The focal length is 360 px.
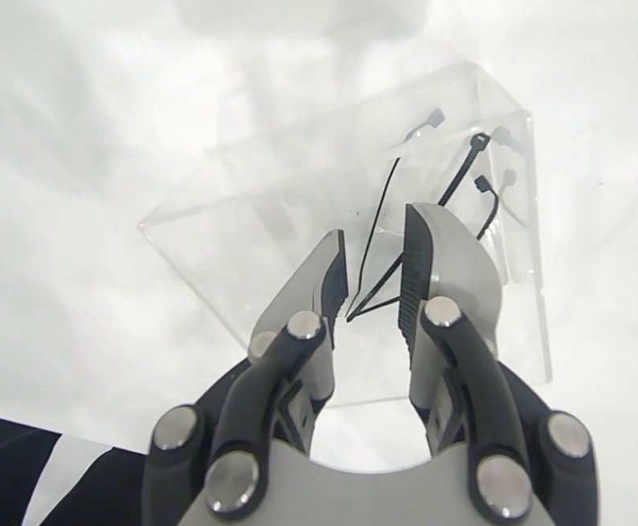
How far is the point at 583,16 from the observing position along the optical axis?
76mm

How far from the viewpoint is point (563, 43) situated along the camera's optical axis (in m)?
0.08

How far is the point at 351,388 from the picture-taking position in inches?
8.06

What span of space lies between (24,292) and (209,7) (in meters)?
0.16

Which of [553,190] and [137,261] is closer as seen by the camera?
[553,190]

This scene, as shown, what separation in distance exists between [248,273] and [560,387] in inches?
6.63

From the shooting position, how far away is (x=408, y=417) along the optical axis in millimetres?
217

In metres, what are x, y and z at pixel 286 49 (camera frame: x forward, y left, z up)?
(0.096, 0.009, 0.060)

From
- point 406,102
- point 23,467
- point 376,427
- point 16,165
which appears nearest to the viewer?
point 406,102

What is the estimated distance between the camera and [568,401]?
18.3cm

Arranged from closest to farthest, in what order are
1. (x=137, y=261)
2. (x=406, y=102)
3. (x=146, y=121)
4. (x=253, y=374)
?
(x=253, y=374)
(x=406, y=102)
(x=146, y=121)
(x=137, y=261)

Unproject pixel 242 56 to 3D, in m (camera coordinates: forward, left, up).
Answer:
(0.100, 0.021, 0.059)

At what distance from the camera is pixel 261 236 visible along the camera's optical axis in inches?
5.60

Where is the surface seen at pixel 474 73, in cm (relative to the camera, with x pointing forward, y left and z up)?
(9.0, -4.4, 5.3)

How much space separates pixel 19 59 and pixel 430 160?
0.13m

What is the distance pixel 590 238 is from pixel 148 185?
0.16 meters

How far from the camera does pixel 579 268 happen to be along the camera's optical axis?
0.13 meters

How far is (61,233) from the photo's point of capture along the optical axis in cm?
15.9

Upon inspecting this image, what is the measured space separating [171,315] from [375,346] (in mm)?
99

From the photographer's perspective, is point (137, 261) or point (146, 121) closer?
point (146, 121)

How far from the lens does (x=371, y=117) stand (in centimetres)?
10.4

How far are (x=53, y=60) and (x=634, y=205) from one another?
0.617 ft

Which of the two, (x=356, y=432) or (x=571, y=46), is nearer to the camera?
(x=571, y=46)
